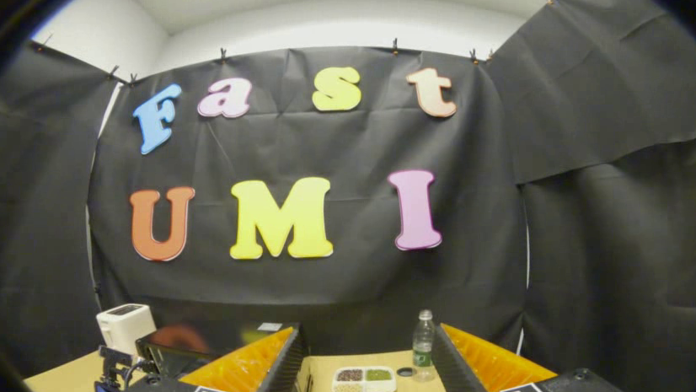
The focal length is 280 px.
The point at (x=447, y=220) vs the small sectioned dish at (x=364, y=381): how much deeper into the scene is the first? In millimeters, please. 362mm
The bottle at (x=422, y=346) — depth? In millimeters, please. 526mm
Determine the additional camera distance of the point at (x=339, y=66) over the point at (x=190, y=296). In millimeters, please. 282mm
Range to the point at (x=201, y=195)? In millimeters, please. 894mm
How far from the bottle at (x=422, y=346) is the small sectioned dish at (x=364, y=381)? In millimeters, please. 189mm
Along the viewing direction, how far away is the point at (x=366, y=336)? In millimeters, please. 782mm
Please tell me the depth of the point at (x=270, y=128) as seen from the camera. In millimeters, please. 978mm
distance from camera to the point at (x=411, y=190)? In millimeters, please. 907mm
